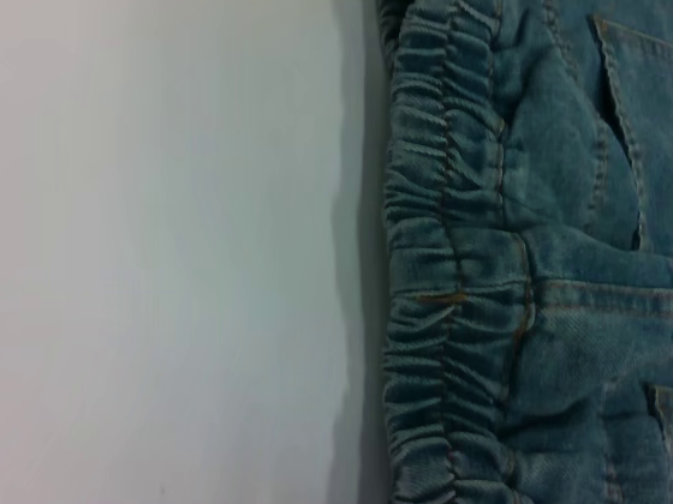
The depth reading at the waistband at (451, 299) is 9.0 in.
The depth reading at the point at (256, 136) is 8.3 in.
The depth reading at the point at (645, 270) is 10.9 in.
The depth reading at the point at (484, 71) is 10.1 in.
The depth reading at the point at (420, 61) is 9.6 in.
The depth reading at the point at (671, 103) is 13.9 in.
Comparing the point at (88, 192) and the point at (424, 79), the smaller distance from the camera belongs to the point at (88, 192).
